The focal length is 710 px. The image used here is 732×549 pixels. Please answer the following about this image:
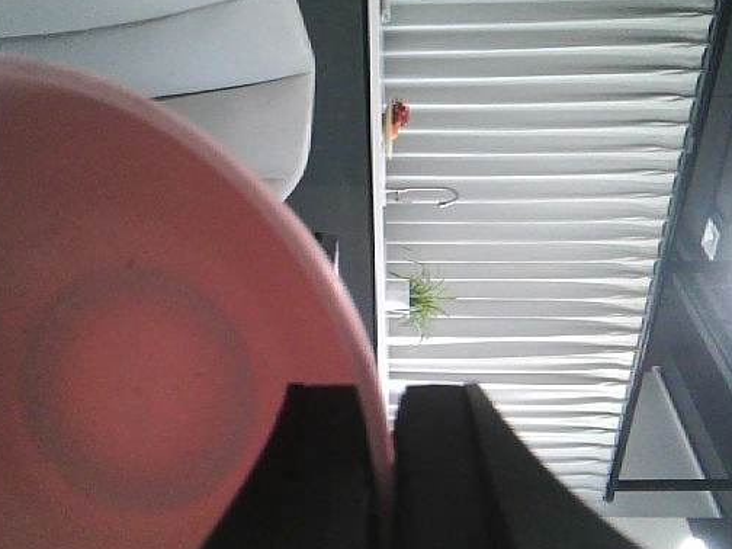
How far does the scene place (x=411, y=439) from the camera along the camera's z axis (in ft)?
0.342

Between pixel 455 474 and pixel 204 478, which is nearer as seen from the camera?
pixel 455 474

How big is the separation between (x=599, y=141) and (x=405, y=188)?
42.19 inches

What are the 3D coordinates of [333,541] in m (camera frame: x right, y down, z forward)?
(-0.004, 0.030, 0.084)

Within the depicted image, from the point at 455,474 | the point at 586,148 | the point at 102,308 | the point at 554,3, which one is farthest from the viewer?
the point at 586,148

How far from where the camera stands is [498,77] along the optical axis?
3790 millimetres

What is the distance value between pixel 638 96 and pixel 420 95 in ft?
3.724

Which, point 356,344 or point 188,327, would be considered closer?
point 356,344

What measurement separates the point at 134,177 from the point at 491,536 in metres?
0.098

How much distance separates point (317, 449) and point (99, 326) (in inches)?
3.53

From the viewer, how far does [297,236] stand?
11.1 cm

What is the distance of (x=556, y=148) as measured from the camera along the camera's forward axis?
12.659 ft

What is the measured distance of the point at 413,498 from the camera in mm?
93

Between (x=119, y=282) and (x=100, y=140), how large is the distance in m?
0.043

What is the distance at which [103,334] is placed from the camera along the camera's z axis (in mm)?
170

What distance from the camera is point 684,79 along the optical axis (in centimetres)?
360.3

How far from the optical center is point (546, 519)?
0.271ft

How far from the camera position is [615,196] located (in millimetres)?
3880

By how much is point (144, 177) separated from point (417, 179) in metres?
3.973

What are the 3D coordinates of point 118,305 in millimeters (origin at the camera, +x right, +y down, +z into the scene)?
(-58, 7, 169)

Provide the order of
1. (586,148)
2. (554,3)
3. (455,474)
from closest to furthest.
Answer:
(455,474) → (554,3) → (586,148)

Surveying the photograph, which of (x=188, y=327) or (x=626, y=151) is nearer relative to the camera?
(x=188, y=327)

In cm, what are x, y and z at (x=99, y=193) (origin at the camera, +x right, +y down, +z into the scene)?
(-5.6, -1.7, 15.0)
